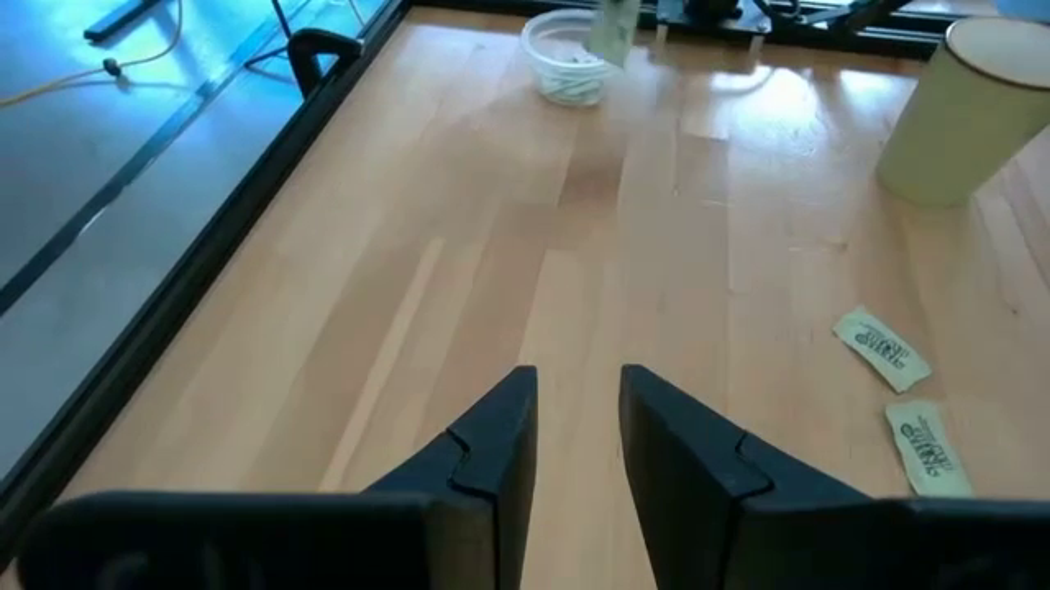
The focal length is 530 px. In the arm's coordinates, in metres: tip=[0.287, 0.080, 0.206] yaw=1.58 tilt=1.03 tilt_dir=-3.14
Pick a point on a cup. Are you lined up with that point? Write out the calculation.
Cup: at (975, 113)
Spot straight below the gripper: below the image
Offset right in the image ≈ 0.313 m
Offset up in the image ≈ 0.288 m
Image right, in the arm's axes = (cos(yaw), sin(yaw)) = (cos(1.58), sin(1.58)) = (-0.009, 1.000)
Image up, in the arm's axes = (-sin(yaw), cos(yaw)) = (-1.000, -0.009)
Move = offset right × image right + offset up × image up = 0.313 × (-0.009, 1.000) + 0.288 × (-1.000, -0.009) = (-0.291, 0.310) m
New position = tip + move = (0.287, 0.080) + (-0.291, 0.310) = (-0.004, 0.390) m
Distance to move = √((-0.291)² + 0.310²) = 0.425 m
Lined up (within 0.02 m)? 0.425 ≥ 0.02, so no
